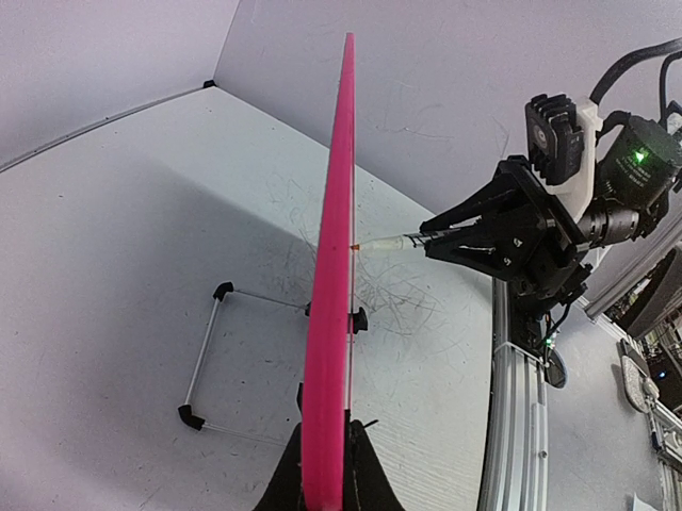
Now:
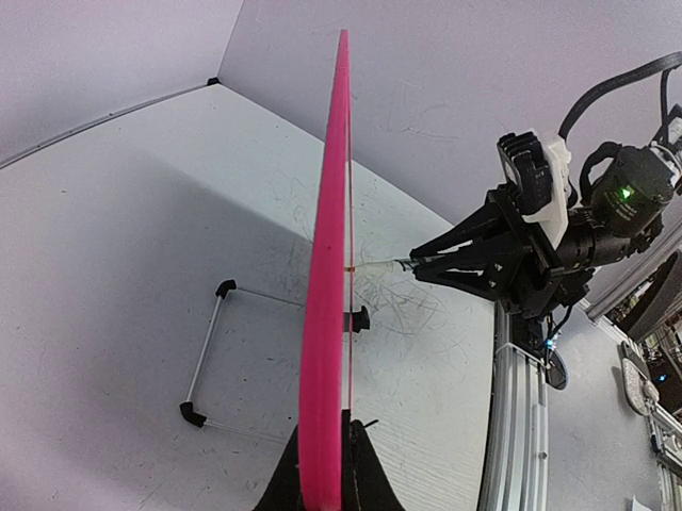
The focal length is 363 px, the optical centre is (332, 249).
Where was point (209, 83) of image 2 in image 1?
[205, 86]
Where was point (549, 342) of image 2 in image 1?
[547, 340]
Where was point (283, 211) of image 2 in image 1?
[280, 213]
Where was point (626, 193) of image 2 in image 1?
moved
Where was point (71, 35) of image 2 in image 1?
[67, 40]
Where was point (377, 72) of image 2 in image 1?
[373, 73]
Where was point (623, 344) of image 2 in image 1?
[623, 341]
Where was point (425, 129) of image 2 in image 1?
[421, 129]
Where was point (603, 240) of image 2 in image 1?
moved
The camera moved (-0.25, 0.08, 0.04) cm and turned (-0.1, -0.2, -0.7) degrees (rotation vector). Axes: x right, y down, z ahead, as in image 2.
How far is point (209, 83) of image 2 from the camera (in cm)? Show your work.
In image 1: (205, 86)
Lens distortion: too large to triangulate
Depth ≈ 74.8 cm
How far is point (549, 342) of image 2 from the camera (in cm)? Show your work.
In image 1: (547, 340)
Lens distortion: too large to triangulate
Depth ≈ 53.7 cm
